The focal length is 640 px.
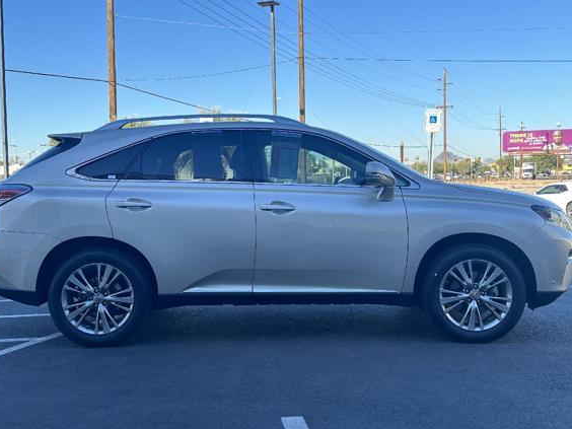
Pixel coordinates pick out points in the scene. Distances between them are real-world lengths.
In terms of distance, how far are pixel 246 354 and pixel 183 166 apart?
1.65 meters

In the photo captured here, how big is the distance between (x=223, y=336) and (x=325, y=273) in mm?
1220

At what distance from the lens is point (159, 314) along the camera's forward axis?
268 inches

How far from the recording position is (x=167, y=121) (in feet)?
18.6

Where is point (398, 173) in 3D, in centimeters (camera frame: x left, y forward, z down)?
(-95, 546, -34)

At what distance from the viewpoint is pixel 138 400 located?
422cm

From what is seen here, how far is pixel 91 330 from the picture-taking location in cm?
537

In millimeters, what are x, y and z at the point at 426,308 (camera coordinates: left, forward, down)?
(-1173, 5389, 787)

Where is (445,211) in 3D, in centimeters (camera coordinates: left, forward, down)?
(-132, 532, -3)

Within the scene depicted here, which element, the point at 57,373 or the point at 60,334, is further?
the point at 60,334

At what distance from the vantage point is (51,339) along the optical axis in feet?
18.9

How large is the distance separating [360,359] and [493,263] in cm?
139

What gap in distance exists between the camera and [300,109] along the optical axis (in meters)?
30.5

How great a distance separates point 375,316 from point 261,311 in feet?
3.99

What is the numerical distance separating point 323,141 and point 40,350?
2966mm

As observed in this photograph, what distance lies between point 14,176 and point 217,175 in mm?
1683

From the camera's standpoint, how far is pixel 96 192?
5292 mm

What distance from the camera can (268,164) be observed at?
215 inches

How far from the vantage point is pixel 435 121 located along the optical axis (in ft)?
43.4
